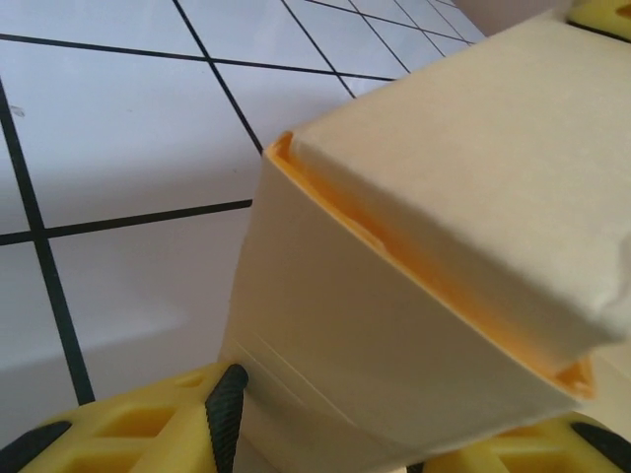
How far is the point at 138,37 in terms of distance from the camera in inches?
7.95

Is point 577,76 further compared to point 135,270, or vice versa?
point 135,270

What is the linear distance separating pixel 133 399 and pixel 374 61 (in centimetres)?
32.2

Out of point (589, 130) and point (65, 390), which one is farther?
point (65, 390)

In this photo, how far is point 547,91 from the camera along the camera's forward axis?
66 mm

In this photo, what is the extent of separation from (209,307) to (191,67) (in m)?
0.14

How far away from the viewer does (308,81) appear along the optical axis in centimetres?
25.7

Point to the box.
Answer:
(444, 197)

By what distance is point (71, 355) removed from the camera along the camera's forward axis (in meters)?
0.11

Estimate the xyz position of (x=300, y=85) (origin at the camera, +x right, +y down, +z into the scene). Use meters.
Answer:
(-0.009, -0.098, 0.249)

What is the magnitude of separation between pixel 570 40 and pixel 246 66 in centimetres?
18.6

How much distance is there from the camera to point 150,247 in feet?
0.46

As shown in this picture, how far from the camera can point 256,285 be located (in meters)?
0.07

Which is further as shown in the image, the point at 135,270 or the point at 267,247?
the point at 135,270

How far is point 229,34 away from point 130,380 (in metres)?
0.21

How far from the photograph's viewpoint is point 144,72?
0.620 feet

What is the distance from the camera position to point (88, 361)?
110mm

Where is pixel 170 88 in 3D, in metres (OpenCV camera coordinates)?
(-0.071, -0.074, 0.191)
